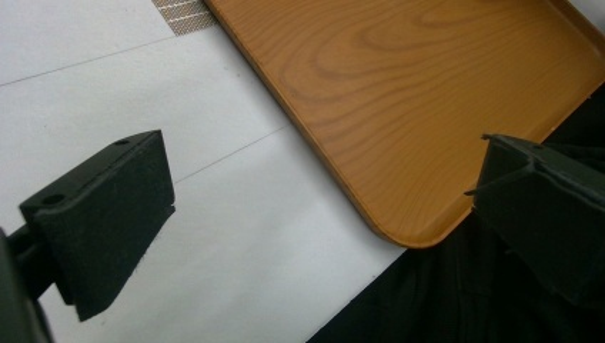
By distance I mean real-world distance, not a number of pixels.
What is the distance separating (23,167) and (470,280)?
0.286m

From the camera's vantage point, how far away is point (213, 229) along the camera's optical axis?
165mm

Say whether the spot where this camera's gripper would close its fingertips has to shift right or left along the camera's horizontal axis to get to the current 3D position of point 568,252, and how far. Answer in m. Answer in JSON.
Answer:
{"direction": "right", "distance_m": 0.051}

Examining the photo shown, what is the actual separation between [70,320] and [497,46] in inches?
14.94

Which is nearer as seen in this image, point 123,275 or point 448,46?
point 123,275

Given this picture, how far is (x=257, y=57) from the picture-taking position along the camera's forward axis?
0.697 ft

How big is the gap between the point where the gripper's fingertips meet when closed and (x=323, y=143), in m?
0.094

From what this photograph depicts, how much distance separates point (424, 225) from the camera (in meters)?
0.198

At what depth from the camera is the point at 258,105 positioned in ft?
0.668

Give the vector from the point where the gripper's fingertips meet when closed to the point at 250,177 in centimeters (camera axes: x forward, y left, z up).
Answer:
(7.4, 3.5, -0.8)

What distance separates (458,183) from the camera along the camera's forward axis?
8.65 inches

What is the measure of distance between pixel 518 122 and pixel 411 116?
0.108m

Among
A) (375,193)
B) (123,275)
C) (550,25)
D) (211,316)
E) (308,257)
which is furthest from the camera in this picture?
(550,25)

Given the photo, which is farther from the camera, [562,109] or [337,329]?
[562,109]

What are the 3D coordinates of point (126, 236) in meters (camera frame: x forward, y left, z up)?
(0.070, 0.040, -0.015)

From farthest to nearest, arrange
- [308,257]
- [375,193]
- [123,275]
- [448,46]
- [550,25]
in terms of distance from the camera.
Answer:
1. [550,25]
2. [448,46]
3. [375,193]
4. [308,257]
5. [123,275]

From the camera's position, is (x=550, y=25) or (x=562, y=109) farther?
(x=550, y=25)

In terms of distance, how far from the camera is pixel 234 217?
17.0 centimetres

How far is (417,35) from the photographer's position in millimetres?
269

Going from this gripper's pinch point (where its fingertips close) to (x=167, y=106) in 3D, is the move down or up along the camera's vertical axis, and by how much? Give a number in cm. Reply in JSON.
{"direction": "up", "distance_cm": 3.4}

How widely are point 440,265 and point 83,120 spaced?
25.3cm

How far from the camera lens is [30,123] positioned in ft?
0.523

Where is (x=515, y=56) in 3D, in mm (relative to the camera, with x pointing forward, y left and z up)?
(299, -207, 112)

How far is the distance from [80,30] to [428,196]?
24.5 cm

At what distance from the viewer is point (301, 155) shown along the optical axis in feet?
0.652

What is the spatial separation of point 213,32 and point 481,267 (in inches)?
10.26

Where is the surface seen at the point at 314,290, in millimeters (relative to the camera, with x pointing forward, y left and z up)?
(167, -6, -64)
